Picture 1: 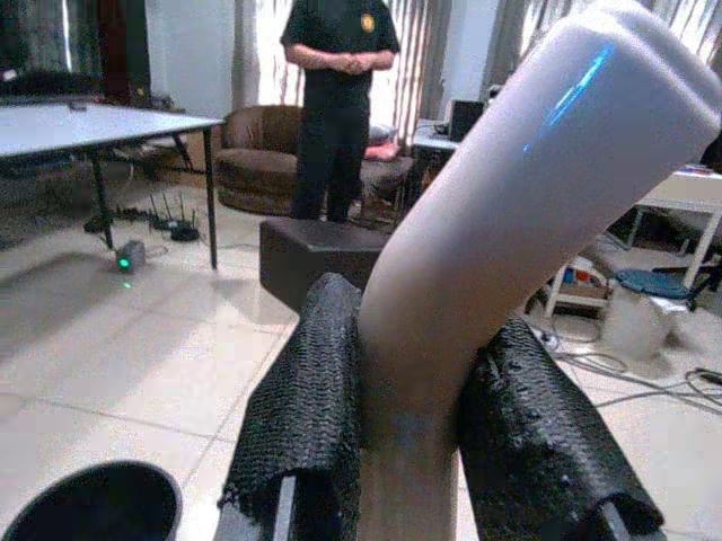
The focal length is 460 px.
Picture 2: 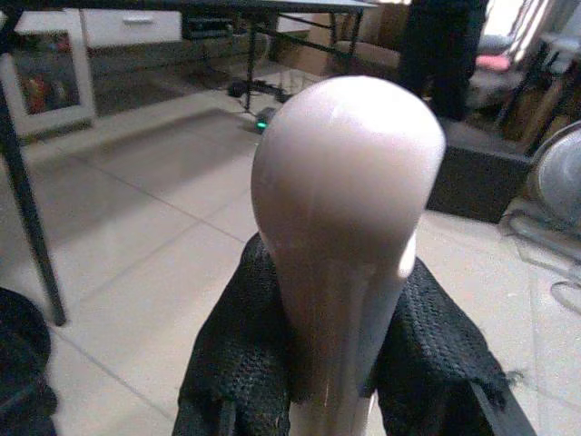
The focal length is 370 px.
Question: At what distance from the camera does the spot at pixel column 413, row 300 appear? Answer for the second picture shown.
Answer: approximately 6.3 centimetres

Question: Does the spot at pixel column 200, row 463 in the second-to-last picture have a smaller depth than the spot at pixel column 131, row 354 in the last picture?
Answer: nope

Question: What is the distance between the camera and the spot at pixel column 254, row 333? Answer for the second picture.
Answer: approximately 5.9 centimetres

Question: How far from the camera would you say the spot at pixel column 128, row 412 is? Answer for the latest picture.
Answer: approximately 69.0 centimetres

